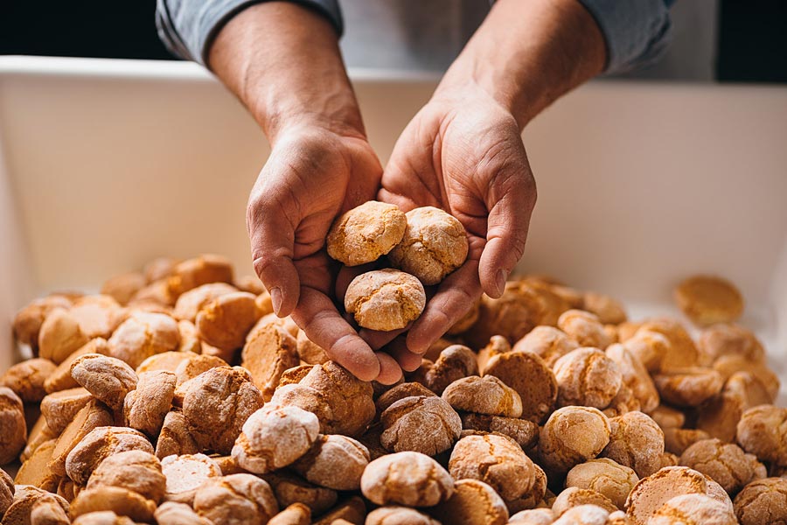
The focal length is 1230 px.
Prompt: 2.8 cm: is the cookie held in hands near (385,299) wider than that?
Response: yes

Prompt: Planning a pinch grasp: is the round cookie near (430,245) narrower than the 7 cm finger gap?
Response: yes

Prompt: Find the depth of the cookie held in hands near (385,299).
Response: 62.8 cm

